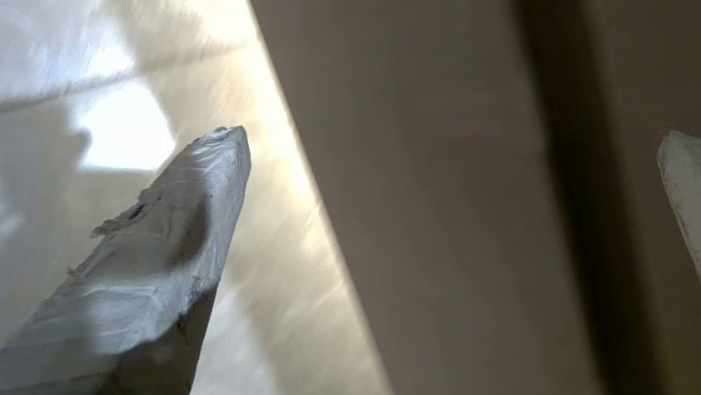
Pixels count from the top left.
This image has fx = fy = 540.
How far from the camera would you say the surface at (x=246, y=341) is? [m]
0.622m.
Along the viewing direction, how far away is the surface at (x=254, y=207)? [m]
0.615m.
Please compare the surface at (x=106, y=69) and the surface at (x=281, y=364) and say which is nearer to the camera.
The surface at (x=106, y=69).
